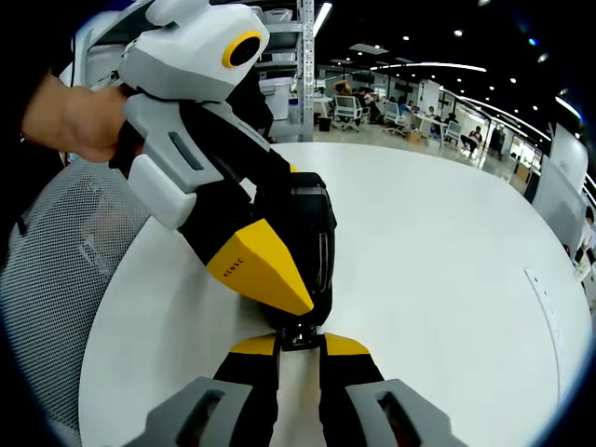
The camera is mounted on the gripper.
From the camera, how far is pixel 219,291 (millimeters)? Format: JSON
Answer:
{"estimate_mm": 158}
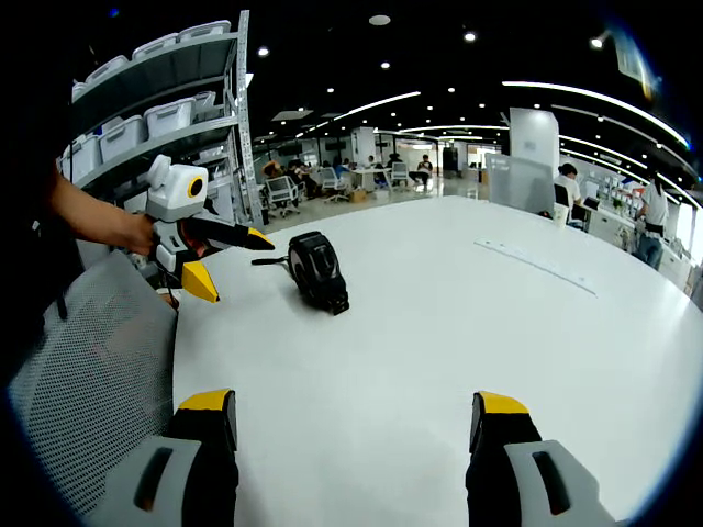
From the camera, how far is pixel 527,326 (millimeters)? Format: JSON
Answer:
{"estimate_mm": 206}
